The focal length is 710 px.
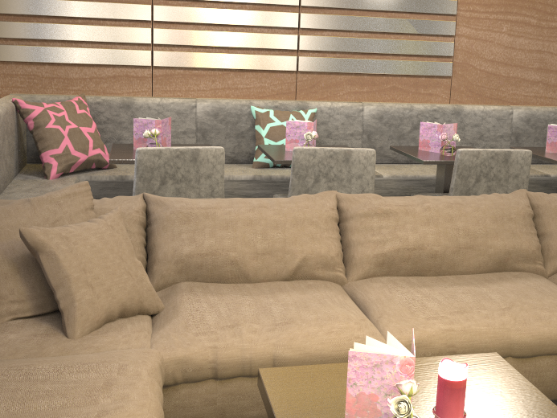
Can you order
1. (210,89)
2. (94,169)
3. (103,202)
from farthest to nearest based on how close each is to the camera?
(210,89) → (94,169) → (103,202)

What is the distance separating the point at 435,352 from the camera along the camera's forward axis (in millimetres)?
2103

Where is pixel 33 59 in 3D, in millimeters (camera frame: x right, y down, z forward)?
(-1431, -873, 4193)

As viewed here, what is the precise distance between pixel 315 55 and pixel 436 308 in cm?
261

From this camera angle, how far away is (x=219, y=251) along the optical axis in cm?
239

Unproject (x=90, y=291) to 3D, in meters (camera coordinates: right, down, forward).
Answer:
(-0.52, 0.23, 2.03)

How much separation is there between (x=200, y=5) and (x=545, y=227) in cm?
256

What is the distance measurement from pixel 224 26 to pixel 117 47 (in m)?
0.66

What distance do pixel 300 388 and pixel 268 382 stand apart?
8 centimetres

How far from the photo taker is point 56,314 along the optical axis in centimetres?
214

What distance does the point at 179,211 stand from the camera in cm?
243

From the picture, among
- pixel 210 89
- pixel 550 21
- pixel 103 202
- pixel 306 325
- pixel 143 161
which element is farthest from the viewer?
pixel 550 21

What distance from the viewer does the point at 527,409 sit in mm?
1629

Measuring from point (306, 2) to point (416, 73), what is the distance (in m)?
0.88

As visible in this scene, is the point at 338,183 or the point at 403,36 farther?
the point at 403,36

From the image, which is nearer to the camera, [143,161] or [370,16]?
[143,161]

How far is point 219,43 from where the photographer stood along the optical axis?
172 inches

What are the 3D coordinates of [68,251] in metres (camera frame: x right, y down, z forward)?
(-0.59, 0.12, 2.04)

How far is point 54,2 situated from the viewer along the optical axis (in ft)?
13.6

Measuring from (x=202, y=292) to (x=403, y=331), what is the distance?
2.18 feet

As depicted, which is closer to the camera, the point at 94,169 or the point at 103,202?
the point at 103,202

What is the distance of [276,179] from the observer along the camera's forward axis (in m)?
4.07

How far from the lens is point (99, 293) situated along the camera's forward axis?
205cm
